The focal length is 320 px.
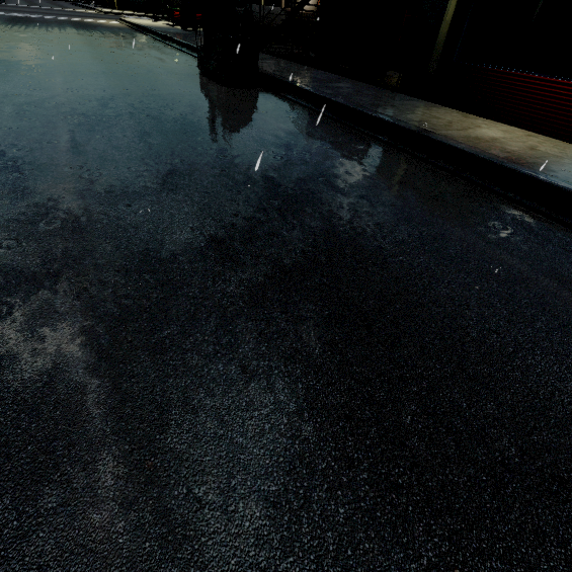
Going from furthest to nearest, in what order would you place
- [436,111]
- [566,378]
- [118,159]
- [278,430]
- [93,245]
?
[436,111] → [118,159] → [93,245] → [566,378] → [278,430]

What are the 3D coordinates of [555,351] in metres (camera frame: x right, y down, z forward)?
(1.95, 0.48, 2.36)

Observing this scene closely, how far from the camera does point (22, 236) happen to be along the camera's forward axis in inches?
114

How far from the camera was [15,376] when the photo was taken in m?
1.84

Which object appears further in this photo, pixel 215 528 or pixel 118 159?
pixel 118 159

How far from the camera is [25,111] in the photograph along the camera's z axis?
5846mm

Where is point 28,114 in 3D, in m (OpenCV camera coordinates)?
(-4.53, -3.01, 5.72)

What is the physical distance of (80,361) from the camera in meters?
1.95

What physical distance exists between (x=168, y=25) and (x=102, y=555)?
36047 mm

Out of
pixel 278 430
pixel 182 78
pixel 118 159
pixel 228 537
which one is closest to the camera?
pixel 228 537

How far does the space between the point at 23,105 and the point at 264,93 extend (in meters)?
5.62

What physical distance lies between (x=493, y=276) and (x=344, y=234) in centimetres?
145

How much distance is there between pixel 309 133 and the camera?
634 centimetres

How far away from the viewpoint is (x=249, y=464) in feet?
5.19

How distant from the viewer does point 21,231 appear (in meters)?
2.95

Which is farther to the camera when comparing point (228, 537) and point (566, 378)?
point (566, 378)

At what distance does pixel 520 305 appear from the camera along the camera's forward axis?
2.74 meters

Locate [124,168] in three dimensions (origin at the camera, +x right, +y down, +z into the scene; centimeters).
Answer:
(-212, -154, 425)

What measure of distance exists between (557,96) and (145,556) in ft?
31.7

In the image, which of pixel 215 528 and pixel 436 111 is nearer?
pixel 215 528

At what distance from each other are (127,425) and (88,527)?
44 centimetres

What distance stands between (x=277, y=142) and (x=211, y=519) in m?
5.58

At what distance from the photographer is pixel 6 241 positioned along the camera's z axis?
2814 millimetres
